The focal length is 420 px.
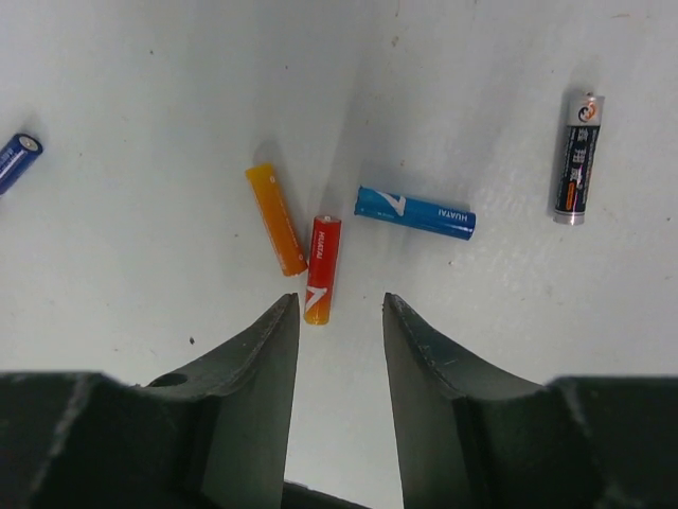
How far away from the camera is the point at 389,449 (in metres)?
0.195

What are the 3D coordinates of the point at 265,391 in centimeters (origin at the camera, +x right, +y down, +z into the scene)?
(-1.7, 2.9, 8.8)

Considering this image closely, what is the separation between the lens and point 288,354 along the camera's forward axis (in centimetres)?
12.2

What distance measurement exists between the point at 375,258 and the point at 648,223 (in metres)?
0.099

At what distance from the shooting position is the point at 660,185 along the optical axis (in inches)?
5.60

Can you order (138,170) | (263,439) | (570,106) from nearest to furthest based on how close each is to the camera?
(263,439)
(570,106)
(138,170)

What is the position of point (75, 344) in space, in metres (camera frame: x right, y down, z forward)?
(-0.125, 0.041, 0.191)

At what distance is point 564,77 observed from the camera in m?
0.135

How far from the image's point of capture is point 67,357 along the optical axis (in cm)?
19.4

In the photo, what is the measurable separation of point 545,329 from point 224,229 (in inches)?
5.25

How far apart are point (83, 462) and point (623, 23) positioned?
0.561 feet

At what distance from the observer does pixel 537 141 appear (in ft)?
0.467

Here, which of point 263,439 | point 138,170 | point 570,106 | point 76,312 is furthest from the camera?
point 76,312

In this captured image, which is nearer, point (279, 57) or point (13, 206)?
point (279, 57)

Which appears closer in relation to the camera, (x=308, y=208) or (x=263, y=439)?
(x=263, y=439)

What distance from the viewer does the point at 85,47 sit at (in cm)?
14.8

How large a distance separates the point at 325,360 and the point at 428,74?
11.9 cm

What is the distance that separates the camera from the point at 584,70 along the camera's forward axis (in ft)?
0.440

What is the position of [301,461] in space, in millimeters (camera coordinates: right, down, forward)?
(-20, 99, 199)

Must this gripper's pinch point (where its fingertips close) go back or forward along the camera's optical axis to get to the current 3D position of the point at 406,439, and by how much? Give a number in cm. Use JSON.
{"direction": "back", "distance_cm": 5.0}

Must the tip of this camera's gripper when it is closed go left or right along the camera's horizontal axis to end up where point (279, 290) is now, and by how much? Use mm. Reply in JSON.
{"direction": "left", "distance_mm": 25}

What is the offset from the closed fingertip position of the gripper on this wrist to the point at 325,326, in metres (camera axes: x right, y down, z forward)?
(-0.006, 0.012, 0.024)

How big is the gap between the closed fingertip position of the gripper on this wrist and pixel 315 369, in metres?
0.046

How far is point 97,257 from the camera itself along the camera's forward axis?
0.175 m

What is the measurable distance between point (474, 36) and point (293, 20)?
0.060 m

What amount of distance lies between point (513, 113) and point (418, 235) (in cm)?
5.3
